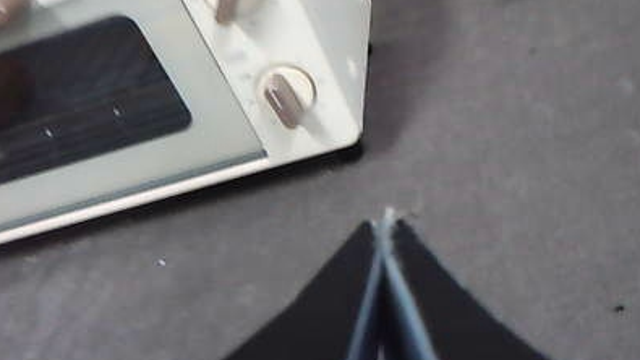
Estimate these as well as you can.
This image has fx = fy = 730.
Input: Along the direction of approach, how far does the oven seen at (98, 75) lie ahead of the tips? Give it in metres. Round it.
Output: roughly 0.31 metres
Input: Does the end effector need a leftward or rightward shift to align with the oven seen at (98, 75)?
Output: left
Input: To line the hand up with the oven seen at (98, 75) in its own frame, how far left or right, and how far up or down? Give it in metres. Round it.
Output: 0.17 metres to the left, 0.08 metres down
